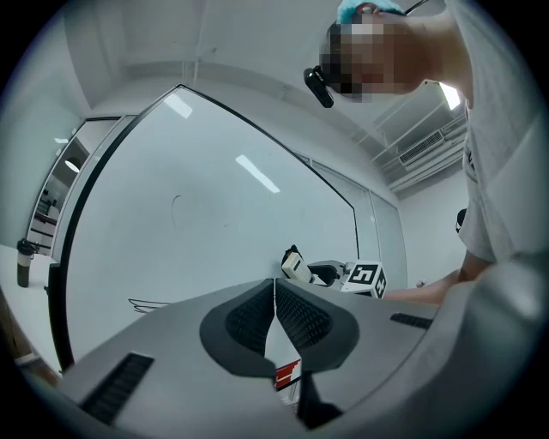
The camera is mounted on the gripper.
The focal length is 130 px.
Query: Depth estimate for the spot at (x=378, y=168), please. Use cm. Number only.
Result: 225.9
Query: Depth estimate for the spot at (x=203, y=195), please. Use cm. Number only.
Result: 25.9
Query: Depth estimate for the spot at (x=384, y=145), please. Use cm. Number only.
Result: 194.7
Query: Depth estimate for the spot at (x=208, y=180), please. Use cm. Number only.
Result: 27.2
Query: Depth estimate for the spot at (x=319, y=246), please. Use cm. Number only.
Result: 48.8
